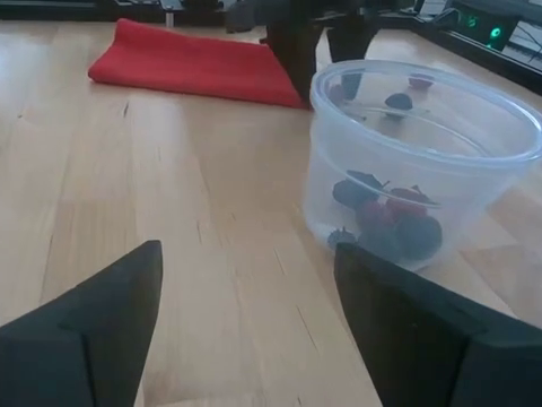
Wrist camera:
Prompt: how much left or right till im lined up with the berry seen at x=418, y=230
Response: right by 0.089 m

Prompt: Estimate how far from the lens the berry seen at x=418, y=230 is.
Response: about 0.183 m

